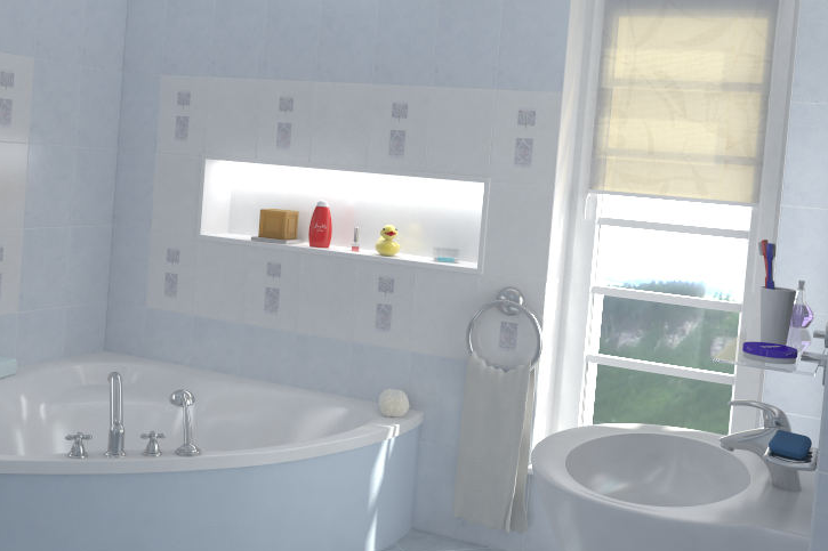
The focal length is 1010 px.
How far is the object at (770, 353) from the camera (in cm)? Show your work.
Edges: (742, 348), (797, 356)
Physical span ~ 8.8 cm
Span in pixels = sqrt((797 - 742)**2 + (356 - 348)**2) = 56 px
Distance from the camera = focal length * physical span / span in pixels = 1010 * 8.8 / 56 = 158.7 cm
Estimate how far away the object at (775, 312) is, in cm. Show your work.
Edges: (778, 288), (774, 343)
Physical span ~ 9.6 cm
Span in pixels = sqrt((778 - 774)**2 + (343 - 288)**2) = 55 px
Distance from the camera = focal length * physical span / span in pixels = 1010 * 9.6 / 55 = 176.3 cm
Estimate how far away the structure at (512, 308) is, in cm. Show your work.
Edges: (466, 331), (541, 331)
Physical span ~ 27.1 cm
Span in pixels = 541 - 466 = 75 px
Distance from the camera = focal length * physical span / span in pixels = 1010 * 27.1 / 75 = 364.9 cm
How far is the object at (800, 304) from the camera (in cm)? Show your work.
Edges: (803, 280), (795, 327)
Physical span ~ 9.7 cm
Span in pixels = sqrt((803 - 795)**2 + (327 - 280)**2) = 48 px
Distance from the camera = focal length * physical span / span in pixels = 1010 * 9.7 / 48 = 204.1 cm
